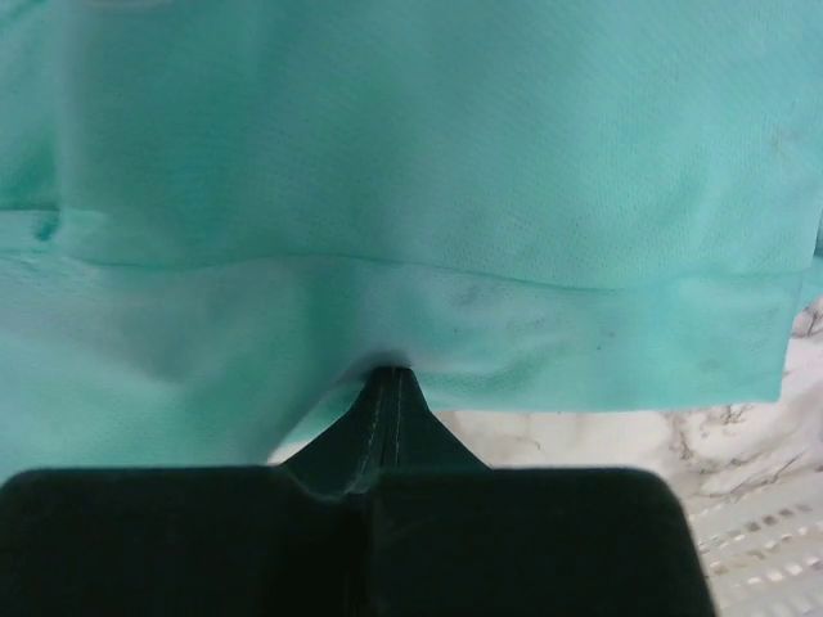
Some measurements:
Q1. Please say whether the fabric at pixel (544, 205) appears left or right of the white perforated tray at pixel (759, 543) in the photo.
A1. left

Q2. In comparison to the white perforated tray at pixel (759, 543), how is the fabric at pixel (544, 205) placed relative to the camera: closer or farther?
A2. closer

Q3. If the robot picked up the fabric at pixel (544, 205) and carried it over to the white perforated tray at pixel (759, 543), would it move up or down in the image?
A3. down

